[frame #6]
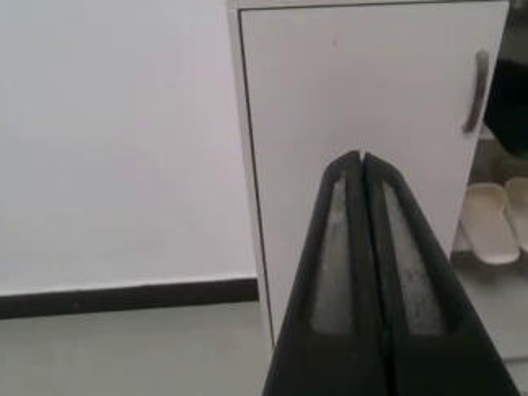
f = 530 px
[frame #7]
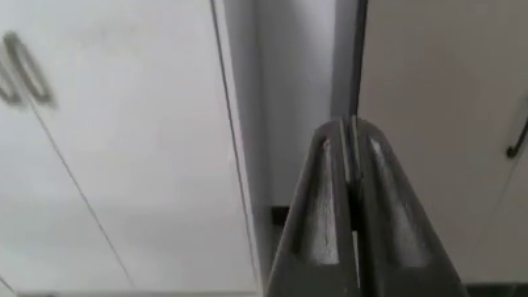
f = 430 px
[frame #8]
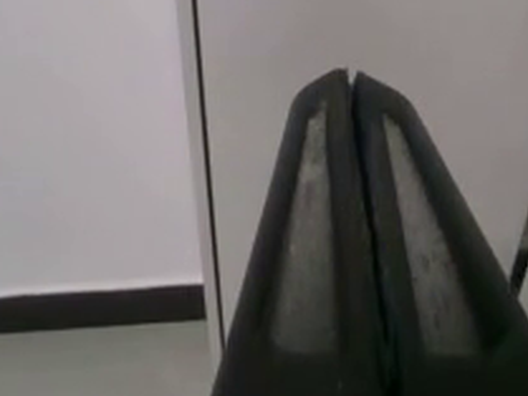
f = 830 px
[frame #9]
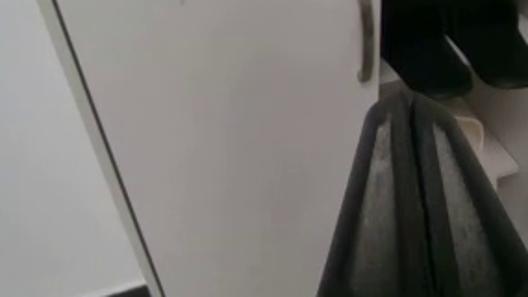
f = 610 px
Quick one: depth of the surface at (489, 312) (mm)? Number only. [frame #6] 1091
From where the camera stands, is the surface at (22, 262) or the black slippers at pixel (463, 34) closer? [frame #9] black slippers at pixel (463, 34)
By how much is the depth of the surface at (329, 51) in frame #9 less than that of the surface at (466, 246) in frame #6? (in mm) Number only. 312
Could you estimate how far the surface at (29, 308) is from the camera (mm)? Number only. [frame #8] 1290
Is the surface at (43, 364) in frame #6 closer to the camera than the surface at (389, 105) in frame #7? no
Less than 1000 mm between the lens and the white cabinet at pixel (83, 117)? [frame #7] yes
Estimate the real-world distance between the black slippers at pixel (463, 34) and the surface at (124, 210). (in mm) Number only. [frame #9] 474
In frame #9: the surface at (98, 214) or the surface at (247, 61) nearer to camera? surface at (247, 61)
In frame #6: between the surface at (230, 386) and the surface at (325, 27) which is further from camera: surface at (230, 386)
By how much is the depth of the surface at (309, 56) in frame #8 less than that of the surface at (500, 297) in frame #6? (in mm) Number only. 516
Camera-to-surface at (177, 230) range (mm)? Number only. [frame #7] 963
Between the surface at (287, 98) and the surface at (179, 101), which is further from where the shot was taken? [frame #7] surface at (287, 98)
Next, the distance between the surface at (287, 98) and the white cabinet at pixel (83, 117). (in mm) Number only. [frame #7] 494
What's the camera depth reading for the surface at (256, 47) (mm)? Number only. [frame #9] 575
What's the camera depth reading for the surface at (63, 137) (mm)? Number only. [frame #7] 765
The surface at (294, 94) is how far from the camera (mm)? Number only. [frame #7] 1070
